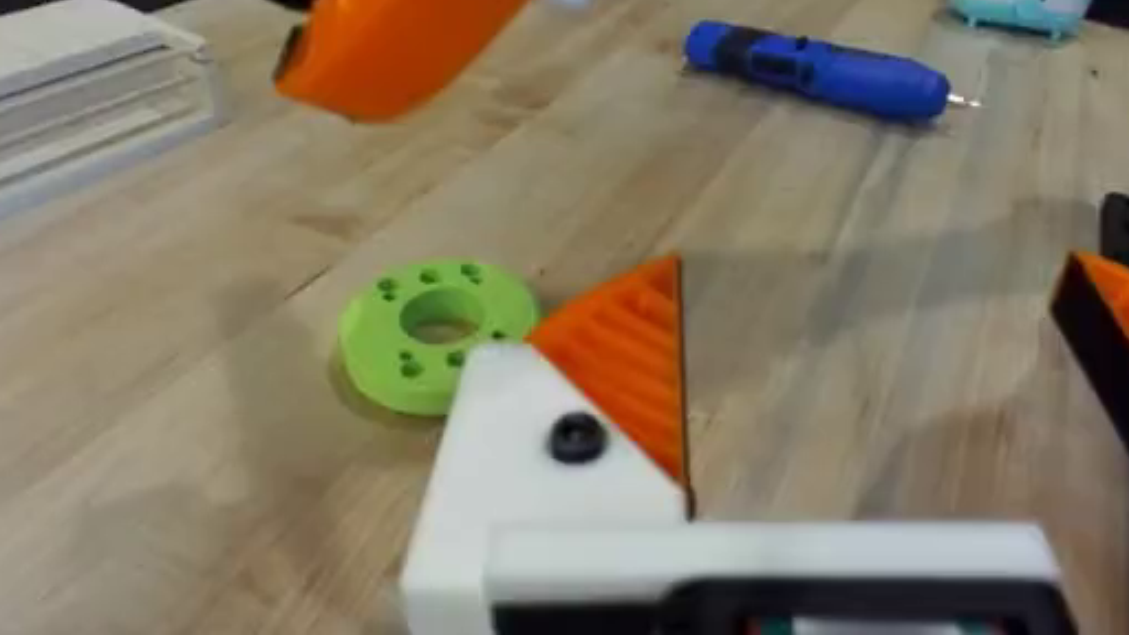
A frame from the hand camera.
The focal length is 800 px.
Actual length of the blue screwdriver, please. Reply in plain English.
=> Somewhere around 24.5 cm.
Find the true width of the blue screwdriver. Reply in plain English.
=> Roughly 3.9 cm.
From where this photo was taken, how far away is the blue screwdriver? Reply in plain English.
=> Estimated at 59.4 cm.
